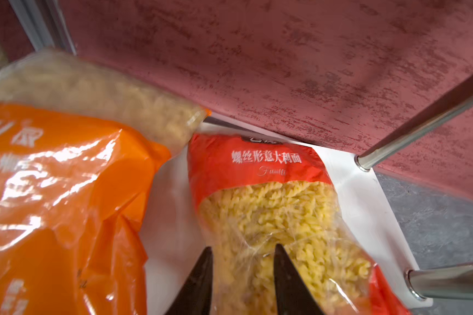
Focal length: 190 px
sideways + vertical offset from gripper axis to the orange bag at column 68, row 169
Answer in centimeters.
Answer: left 10.5 centimeters, up 2.7 centimeters
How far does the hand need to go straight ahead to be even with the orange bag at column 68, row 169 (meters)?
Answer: 0.036 meters
